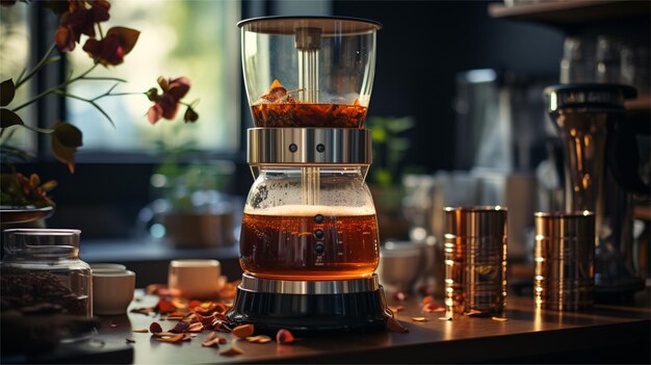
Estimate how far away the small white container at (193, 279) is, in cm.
166.8
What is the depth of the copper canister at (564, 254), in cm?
152.1
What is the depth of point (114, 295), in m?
1.468
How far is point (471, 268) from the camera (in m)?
1.467
